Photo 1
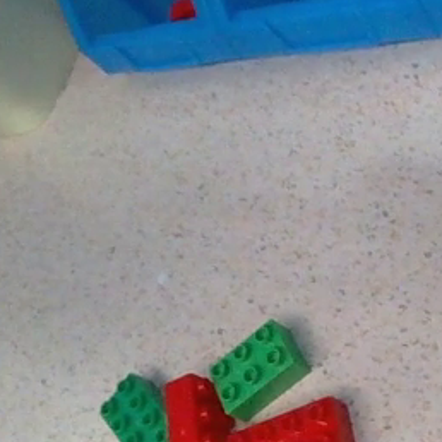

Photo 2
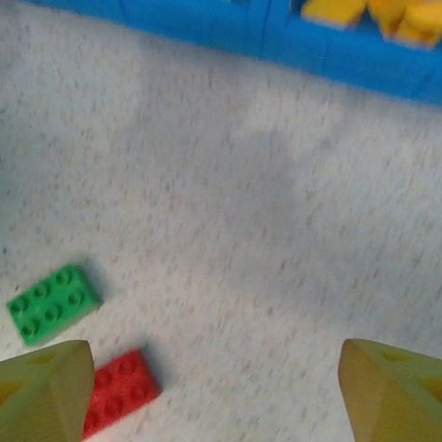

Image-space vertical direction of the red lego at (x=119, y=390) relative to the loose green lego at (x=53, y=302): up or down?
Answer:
down
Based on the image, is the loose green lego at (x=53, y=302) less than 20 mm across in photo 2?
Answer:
No.
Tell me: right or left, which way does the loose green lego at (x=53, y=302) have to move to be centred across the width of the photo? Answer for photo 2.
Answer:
right
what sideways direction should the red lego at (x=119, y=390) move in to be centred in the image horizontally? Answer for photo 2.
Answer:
right
